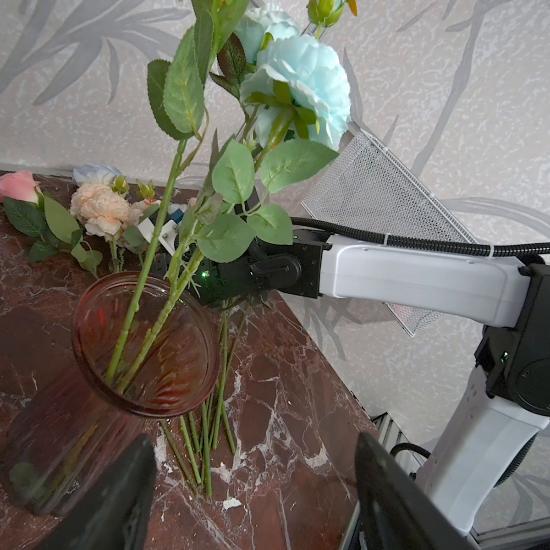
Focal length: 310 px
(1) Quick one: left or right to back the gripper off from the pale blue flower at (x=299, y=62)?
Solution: left
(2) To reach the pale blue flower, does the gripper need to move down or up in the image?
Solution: up
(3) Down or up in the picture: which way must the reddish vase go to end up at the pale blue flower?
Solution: up
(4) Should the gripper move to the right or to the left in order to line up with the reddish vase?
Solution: left
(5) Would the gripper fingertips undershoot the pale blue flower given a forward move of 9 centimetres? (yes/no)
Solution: yes
